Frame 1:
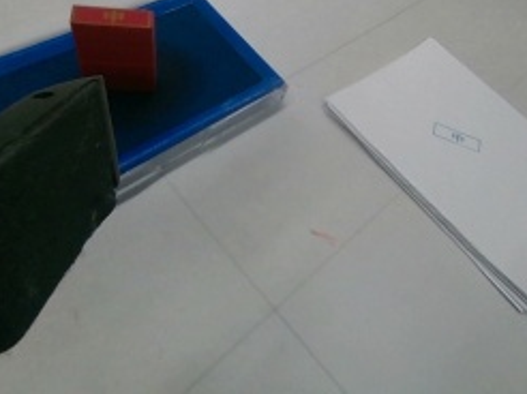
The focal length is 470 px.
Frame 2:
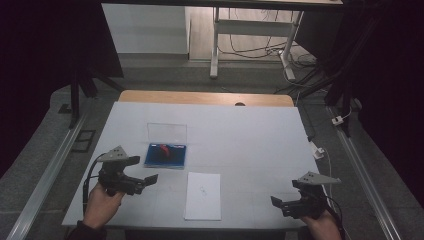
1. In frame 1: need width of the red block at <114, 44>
Approximately 33 mm.
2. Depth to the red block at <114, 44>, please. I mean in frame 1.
Approximately 200 mm.
